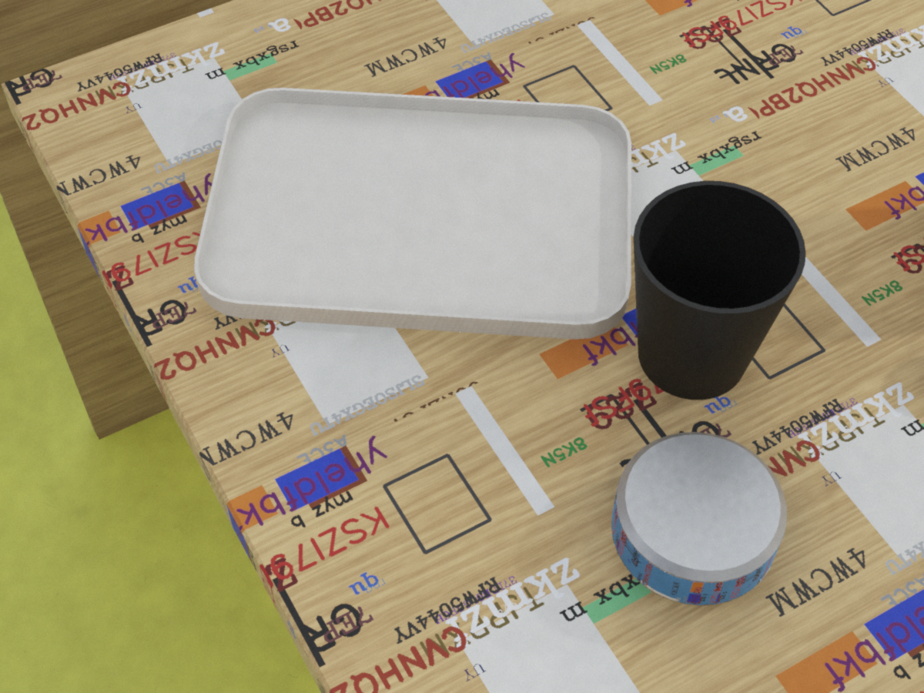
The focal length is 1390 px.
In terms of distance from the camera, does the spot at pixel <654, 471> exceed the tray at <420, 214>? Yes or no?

no

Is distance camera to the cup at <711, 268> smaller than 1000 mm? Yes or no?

yes

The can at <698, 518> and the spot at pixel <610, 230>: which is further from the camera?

the spot at pixel <610, 230>

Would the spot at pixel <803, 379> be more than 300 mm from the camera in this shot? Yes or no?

yes

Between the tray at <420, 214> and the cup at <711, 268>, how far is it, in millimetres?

roughly 181 mm

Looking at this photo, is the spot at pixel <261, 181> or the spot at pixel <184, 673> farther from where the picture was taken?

the spot at pixel <184, 673>

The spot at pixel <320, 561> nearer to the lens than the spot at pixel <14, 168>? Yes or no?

yes

